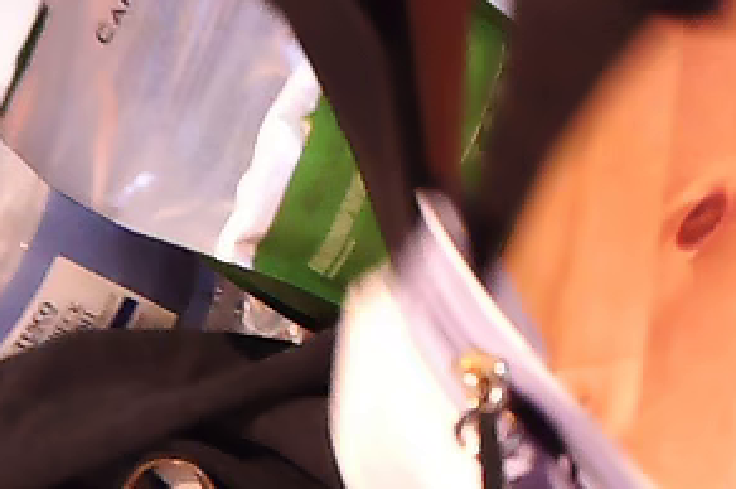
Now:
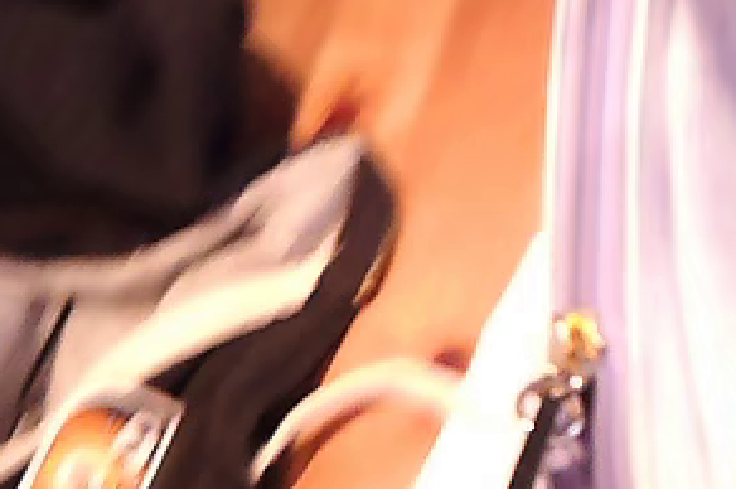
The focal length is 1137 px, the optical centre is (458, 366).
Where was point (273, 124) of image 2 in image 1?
hidden
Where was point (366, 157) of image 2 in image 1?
hidden
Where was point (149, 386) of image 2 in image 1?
out of view
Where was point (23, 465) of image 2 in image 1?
out of view
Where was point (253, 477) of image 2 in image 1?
out of view
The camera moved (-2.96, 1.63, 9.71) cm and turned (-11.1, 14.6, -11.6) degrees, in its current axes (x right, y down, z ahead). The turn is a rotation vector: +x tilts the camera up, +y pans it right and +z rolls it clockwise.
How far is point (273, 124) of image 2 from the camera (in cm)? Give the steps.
Same point in image 1: hidden, so can't triangulate
Estimated depth ≈ 39.7 cm
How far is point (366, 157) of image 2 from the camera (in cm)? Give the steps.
Same point in image 1: hidden, so can't triangulate
Estimated depth ≈ 35.9 cm
